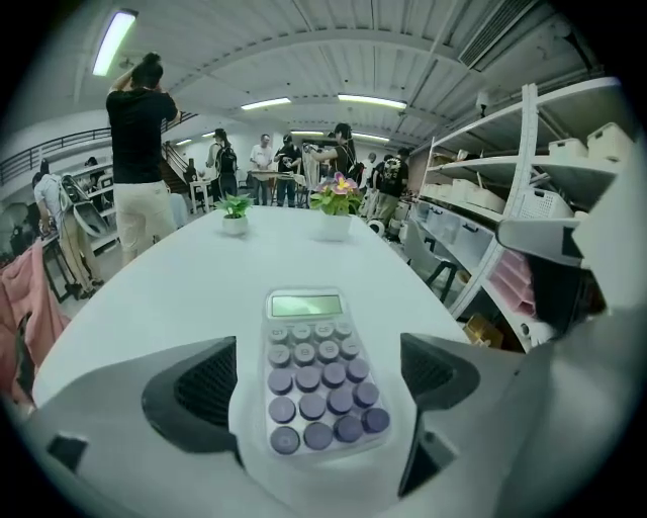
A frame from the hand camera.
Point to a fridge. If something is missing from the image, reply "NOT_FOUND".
NOT_FOUND
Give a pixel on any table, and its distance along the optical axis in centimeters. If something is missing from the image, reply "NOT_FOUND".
(182, 304), 16 cm
